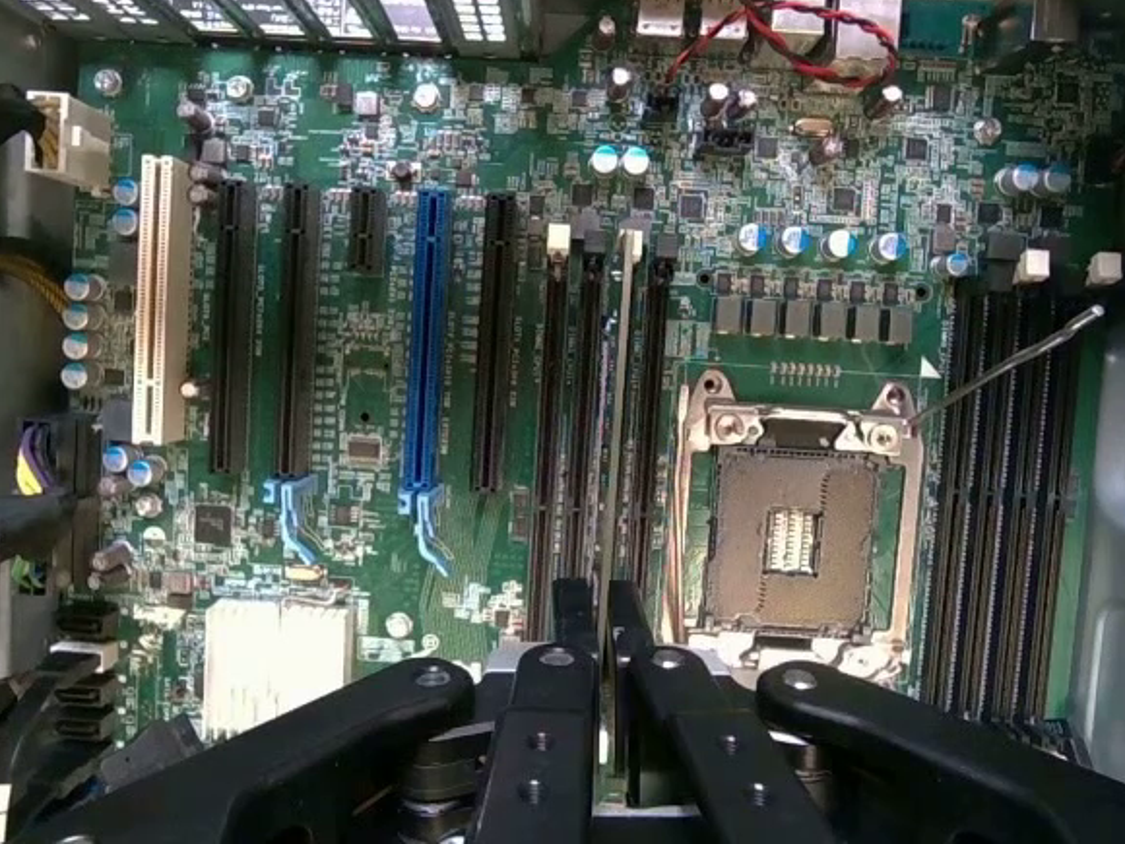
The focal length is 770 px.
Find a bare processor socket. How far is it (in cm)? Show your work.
Position in the image: (800, 534)
Opposite edges: (673, 521), (915, 541)
Size in pixels = √((915 − 673)² + (541 − 521)²) = 243 px
Actual size ≈ 7.6 cm
Distance = focal length × actual size / size in pixels = 770 × 7.6 / 243 = 24.1 cm
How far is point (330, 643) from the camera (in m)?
0.237
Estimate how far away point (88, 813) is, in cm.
7.4
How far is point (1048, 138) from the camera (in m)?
0.231
